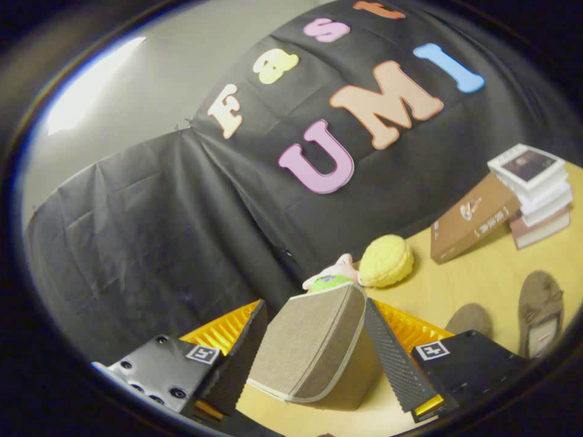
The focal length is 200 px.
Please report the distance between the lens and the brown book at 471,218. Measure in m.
0.349 m.
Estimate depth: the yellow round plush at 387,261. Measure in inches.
18.7 in.
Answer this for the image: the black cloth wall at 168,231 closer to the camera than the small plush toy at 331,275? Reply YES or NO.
NO.
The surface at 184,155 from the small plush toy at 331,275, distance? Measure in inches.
45.3 in.
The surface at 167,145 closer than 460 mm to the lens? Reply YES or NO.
NO.
